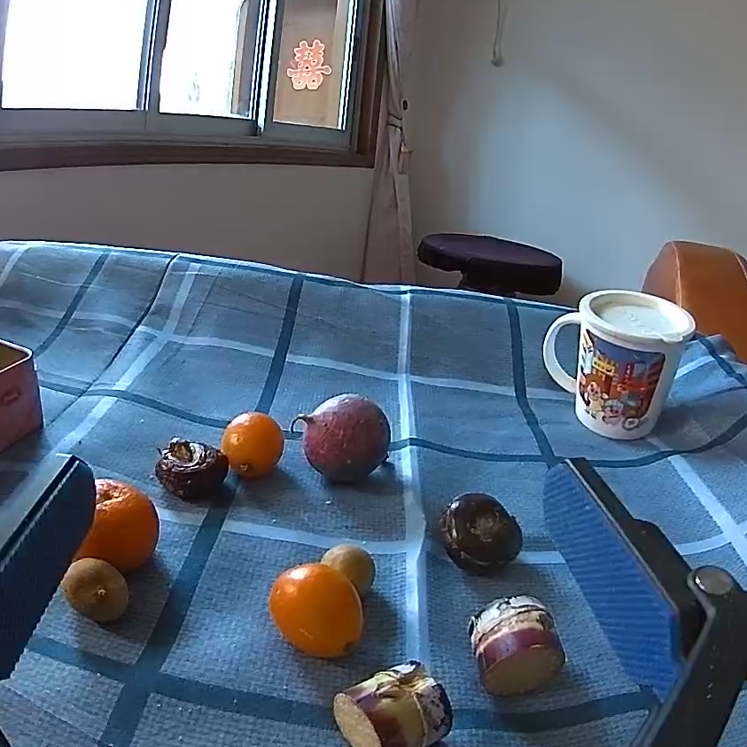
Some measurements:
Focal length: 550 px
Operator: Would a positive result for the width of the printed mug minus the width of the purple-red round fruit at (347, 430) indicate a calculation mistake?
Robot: no
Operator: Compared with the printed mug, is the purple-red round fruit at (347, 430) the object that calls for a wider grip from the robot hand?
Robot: no
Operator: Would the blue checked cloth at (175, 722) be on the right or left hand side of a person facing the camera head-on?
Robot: right
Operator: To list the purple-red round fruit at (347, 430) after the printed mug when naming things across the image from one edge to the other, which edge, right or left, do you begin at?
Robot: right
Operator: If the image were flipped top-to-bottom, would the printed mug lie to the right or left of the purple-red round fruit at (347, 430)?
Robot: right
